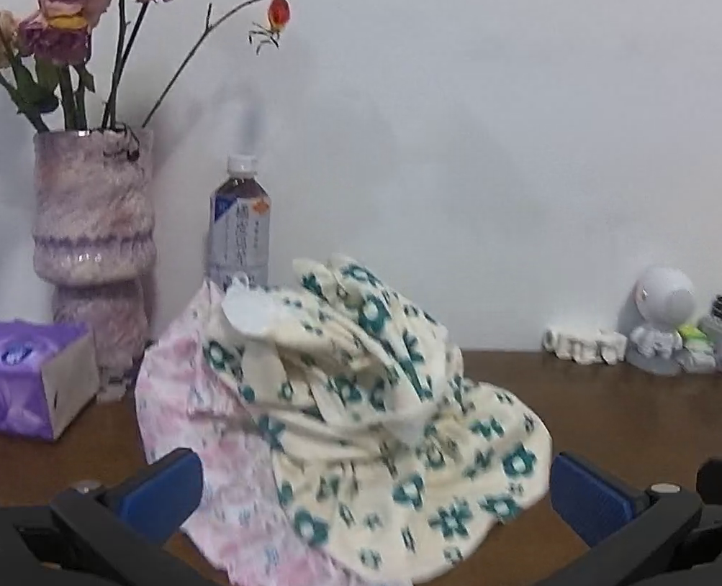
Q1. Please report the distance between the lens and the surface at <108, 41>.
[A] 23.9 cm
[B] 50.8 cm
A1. B

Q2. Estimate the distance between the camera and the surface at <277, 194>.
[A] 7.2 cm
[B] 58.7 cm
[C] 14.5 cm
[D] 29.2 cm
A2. B

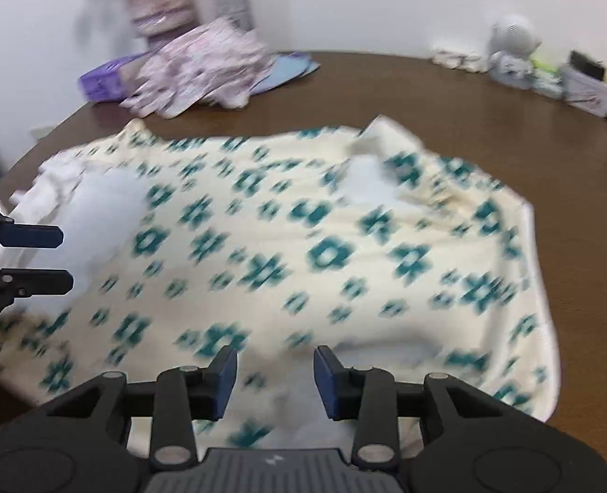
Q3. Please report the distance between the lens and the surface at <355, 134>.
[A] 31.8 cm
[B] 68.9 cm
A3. A

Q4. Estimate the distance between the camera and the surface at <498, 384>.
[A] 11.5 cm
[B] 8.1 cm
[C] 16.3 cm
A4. C

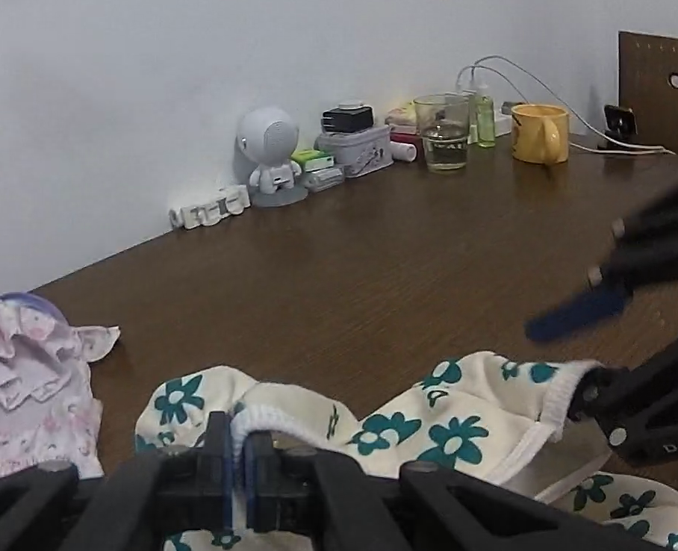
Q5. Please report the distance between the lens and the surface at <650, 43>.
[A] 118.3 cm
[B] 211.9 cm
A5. A

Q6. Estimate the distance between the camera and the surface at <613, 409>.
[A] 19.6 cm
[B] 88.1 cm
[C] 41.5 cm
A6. A

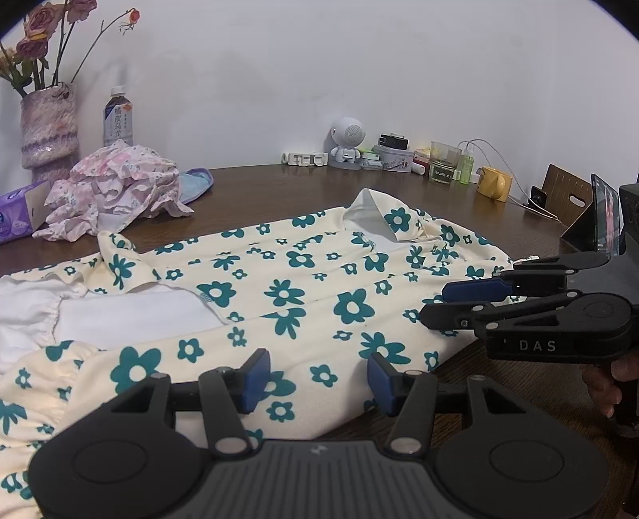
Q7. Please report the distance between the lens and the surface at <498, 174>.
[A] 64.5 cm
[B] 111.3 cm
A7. A

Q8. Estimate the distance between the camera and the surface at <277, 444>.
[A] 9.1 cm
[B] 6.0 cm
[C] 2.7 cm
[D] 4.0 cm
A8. B

